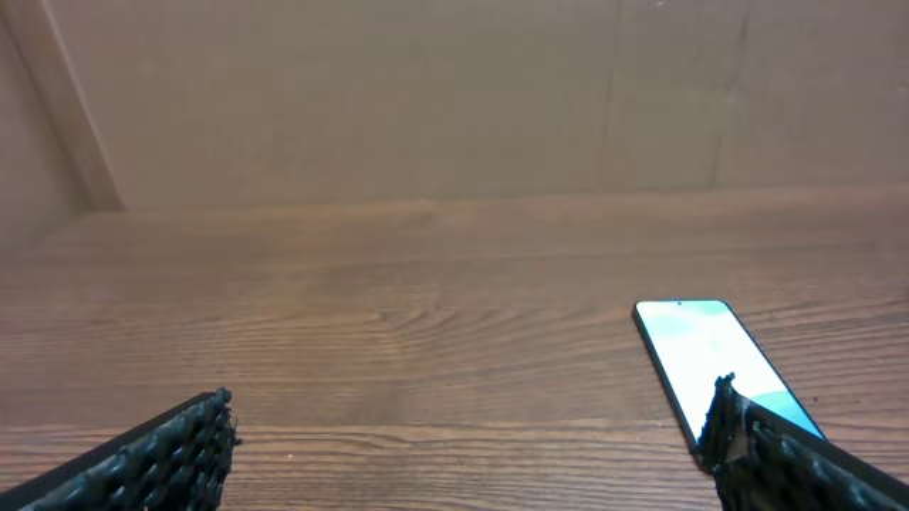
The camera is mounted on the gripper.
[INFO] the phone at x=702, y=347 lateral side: right
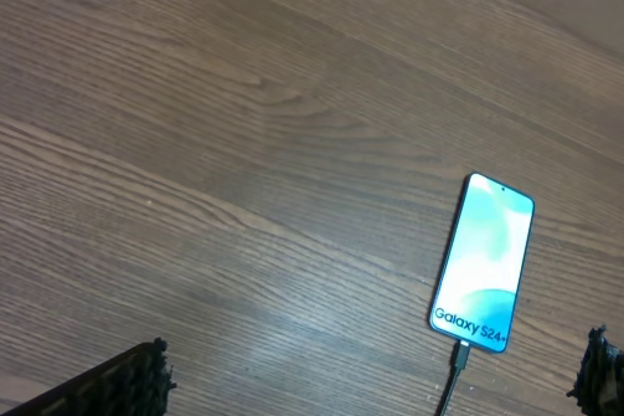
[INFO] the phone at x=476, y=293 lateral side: right
